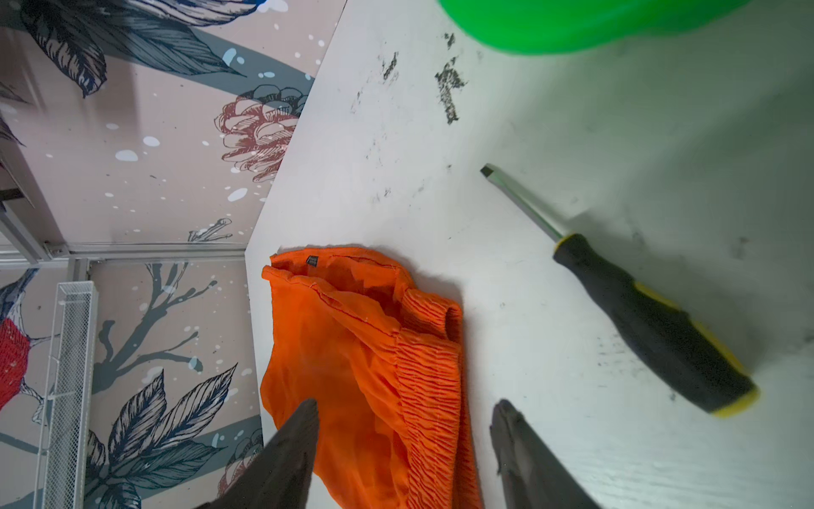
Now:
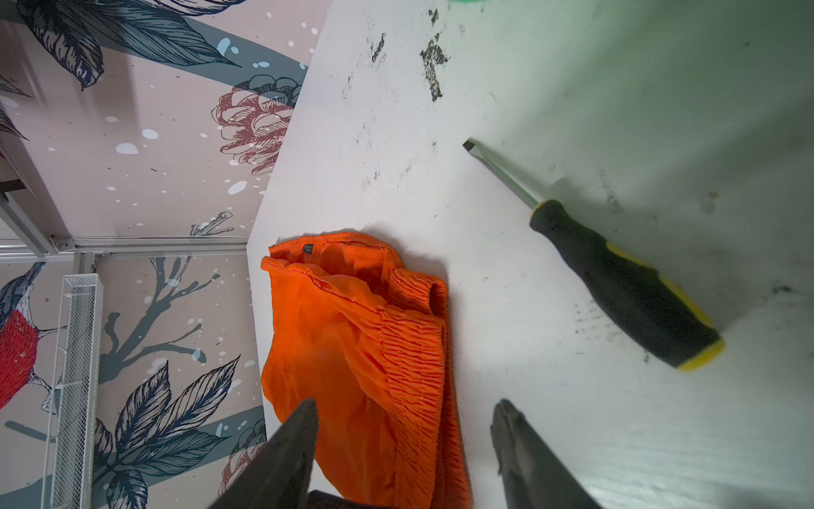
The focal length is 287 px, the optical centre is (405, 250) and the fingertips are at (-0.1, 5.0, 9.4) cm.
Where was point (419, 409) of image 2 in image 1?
[434, 435]
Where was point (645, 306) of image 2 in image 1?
[677, 350]
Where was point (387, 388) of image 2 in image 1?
[400, 412]
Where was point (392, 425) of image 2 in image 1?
[405, 449]
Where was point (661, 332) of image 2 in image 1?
[694, 378]
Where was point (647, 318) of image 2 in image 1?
[679, 363]
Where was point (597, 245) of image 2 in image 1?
[626, 284]
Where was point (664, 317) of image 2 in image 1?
[698, 363]
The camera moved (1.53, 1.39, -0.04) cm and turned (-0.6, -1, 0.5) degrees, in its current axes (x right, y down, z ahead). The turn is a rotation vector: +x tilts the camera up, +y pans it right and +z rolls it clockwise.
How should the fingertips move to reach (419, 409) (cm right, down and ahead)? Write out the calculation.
In image 1: (434, 435)
Lens distortion: small, but non-square pixels can throw off triangulation
Estimated depth ≈ 20.3 cm
Right of the camera ≈ 1.0 cm
Down from the camera ≈ 10.6 cm
Offset = (right, down, depth) - fingertips = (1.0, 10.6, 20.3) - (-0.1, 5.0, 9.4) = (1.1, 5.6, 10.9) cm
Would the fingertips close on that exact spot? no
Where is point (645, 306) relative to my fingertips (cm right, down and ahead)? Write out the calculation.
In image 1: (677, 350)
Lens distortion: small
Corrected for the turn = (677, 350) rotated by (0.6, 1, -0.5) degrees = (687, 346)
Shift in x = 687 - 645 = 42 px
Pixels from centre = 687 - 405 = 282 px
Depth = (focal length × move right - pixels from centre × move ahead) / shift = (287 × 1.53 - 282 × (-0.04)) / 42 = (439.11 - (-11.28)) / 42 = 450.39 / 42 = 10.7 cm
Right of the camera = (x - centre x) × depth / focal length = (645 - 405) × 10.7 / 287 = 8.9 cm
Down from the camera = (y - centre y) × depth / focal length = (306 - 250) × 10.7 / 287 = 2.1 cm
Offset = (right, down, depth) - fingertips = (8.9, 2.1, 10.7) - (-0.1, 5.0, 9.4) = (9.0, -2.9, 1.3) cm
Would the fingertips close on that exact spot? no
